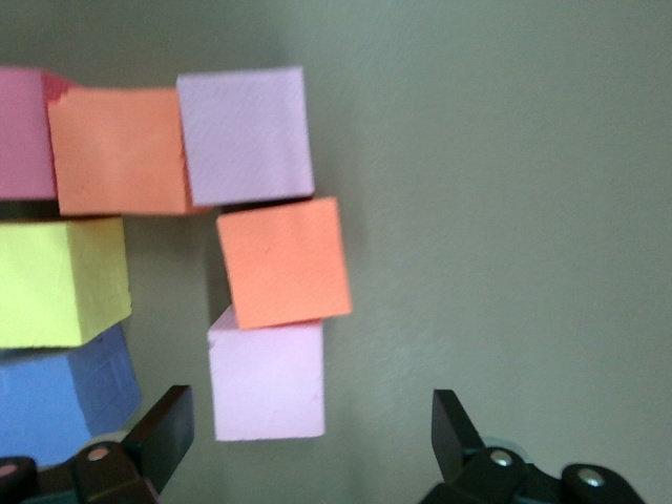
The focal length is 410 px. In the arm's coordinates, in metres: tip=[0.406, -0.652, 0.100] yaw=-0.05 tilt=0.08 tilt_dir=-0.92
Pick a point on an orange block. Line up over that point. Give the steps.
Orange block: at (284, 251)
Going straight down, the gripper lands at: (314, 367)
Gap right in the image ≈ -0.013 m
Gap up in the image ≈ 0.059 m
Image right, in the arm's axes = (cos(yaw), sin(yaw)) = (cos(-0.05), sin(-0.05)) = (0.999, -0.050)
Image up, in the arm's axes = (-sin(yaw), cos(yaw)) = (0.050, 0.999)
Move = gap right × image right + gap up × image up = -0.013 × (0.999, -0.050) + 0.059 × (0.050, 0.999) = (-0.010, 0.060) m
New position = tip + move = (0.406, -0.652) + (-0.010, 0.060) = (0.396, -0.592) m
Distance to move = √((-0.010)² + 0.060²) = 0.061 m
Lined up before moving (within 0.02 m)? 0.061 ≥ 0.02, so no
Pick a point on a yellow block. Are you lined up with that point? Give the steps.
Yellow block: at (64, 273)
Going straight down, the gripper lands at: (314, 367)
Gap right in the image ≈ -0.120 m
Gap up in the image ≈ 0.051 m
Image right, in the arm's axes = (cos(yaw), sin(yaw)) = (cos(-0.05), sin(-0.05)) = (0.999, -0.050)
Image up, in the arm's axes = (-sin(yaw), cos(yaw)) = (0.050, 0.999)
Move = gap right × image right + gap up × image up = -0.120 × (0.999, -0.050) + 0.051 × (0.050, 0.999) = (-0.117, 0.057) m
New position = tip + move = (0.406, -0.652) + (-0.117, 0.057) = (0.289, -0.595) m
Distance to move = √((-0.117)² + 0.057²) = 0.130 m
Lined up (within 0.02 m)? 0.130 ≥ 0.02, so no
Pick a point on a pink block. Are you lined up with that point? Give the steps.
Pink block: at (265, 370)
Going straight down, the gripper lands at: (314, 367)
Gap right in the image ≈ -0.024 m
Gap up in the image ≈ 0.000 m
Image right, in the arm's axes = (cos(yaw), sin(yaw)) = (cos(-0.05), sin(-0.05)) = (0.999, -0.050)
Image up, in the arm's axes = (-sin(yaw), cos(yaw)) = (0.050, 0.999)
Move = gap right × image right + gap up × image up = -0.024 × (0.999, -0.050) + 0.000 × (0.050, 0.999) = (-0.024, 0.001) m
New position = tip + move = (0.406, -0.652) + (-0.024, 0.001) = (0.382, -0.651) m
Distance to move = √((-0.024)² + 0.001²) = 0.024 m
Lined up (within 0.02 m)? 0.024 ≥ 0.02, so no
